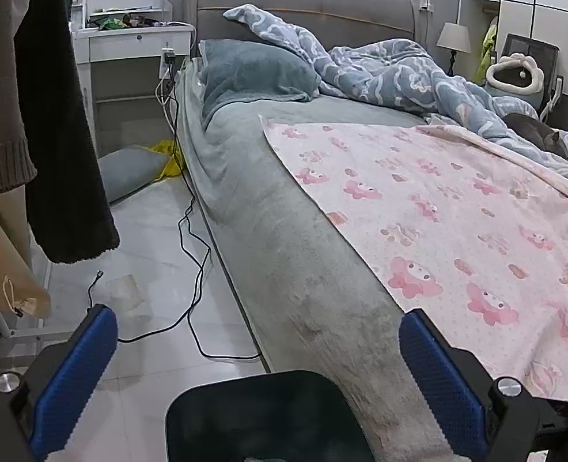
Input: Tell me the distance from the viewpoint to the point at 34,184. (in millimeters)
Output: 481 mm
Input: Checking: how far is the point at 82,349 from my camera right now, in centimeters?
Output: 8.2 cm
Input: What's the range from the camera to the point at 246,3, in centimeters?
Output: 154.9 cm
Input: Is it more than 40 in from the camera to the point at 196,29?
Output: Yep
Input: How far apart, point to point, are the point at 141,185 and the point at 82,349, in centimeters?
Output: 145.0 cm
